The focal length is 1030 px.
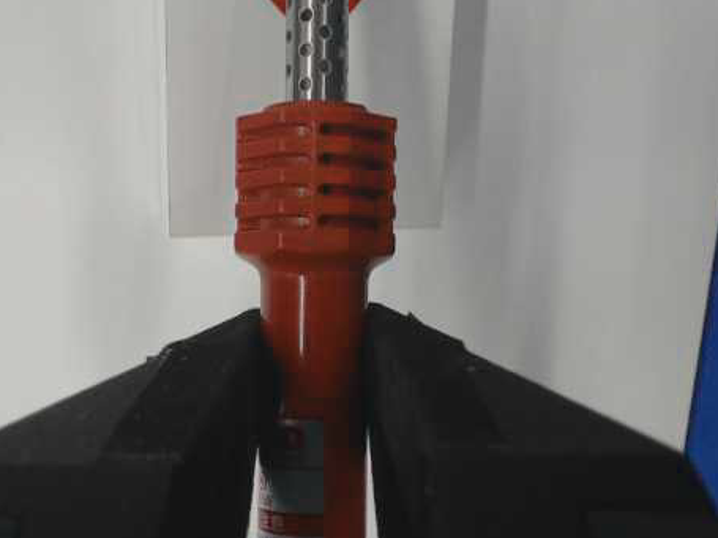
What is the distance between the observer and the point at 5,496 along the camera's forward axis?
7.7 cm

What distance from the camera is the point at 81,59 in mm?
200

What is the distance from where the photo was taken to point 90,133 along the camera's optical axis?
0.204 metres

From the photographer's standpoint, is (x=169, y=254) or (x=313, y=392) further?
(x=169, y=254)

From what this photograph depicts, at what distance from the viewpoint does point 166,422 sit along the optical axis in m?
0.096

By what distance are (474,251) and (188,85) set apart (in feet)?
0.249

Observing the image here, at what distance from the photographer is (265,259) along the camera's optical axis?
0.150 meters

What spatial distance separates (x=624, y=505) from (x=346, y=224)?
7.7 centimetres

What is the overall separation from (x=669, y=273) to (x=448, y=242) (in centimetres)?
5.7

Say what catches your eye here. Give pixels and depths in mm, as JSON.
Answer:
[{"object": "soldering iron", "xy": [310, 366], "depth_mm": 149}]

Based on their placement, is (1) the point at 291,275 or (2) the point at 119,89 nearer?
(1) the point at 291,275

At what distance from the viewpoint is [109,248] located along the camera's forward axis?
0.212 meters

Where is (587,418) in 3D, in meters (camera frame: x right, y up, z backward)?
(0.022, -0.014, -0.098)

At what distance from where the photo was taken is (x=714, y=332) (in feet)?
0.874

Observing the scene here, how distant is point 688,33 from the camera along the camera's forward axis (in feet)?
0.760

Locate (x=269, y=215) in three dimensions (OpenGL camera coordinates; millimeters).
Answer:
(-13, 8, -149)

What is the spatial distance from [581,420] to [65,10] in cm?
14.1

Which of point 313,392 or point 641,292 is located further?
point 641,292
